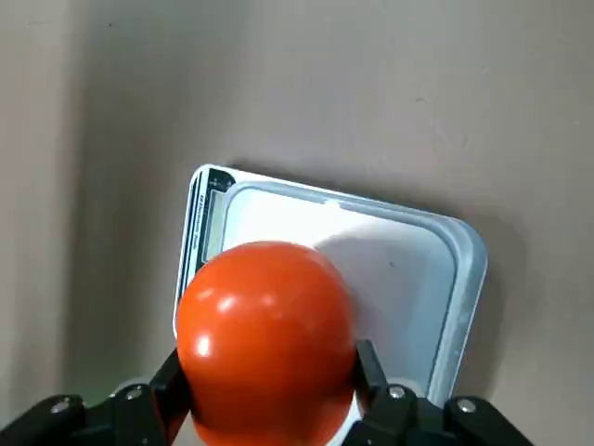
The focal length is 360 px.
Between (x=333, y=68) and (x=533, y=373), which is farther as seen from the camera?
(x=333, y=68)

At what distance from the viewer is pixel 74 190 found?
0.401 meters

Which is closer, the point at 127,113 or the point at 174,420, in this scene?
the point at 174,420

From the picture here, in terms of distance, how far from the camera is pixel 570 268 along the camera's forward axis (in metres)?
0.162

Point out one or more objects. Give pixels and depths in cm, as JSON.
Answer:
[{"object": "tomato", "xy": [269, 316], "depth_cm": 11.5}, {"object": "scale", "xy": [408, 279], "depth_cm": 17.5}]

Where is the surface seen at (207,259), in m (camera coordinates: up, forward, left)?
(-0.025, 0.259, 0.065)

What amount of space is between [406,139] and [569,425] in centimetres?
15.7

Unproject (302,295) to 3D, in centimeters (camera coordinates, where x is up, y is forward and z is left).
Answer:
(-2.4, 12.0, -0.1)

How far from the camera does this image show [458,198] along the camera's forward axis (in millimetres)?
186

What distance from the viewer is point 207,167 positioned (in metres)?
0.258

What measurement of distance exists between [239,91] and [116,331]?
27.5 centimetres

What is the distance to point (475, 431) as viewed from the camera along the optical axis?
0.285ft

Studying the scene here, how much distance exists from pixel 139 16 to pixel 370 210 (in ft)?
0.951

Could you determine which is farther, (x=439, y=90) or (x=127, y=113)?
(x=127, y=113)

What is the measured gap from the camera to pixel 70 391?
1.417ft

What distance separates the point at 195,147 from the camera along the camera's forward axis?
291 mm

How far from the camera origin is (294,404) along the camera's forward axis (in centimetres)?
11.7

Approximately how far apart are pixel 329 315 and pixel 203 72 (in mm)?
235
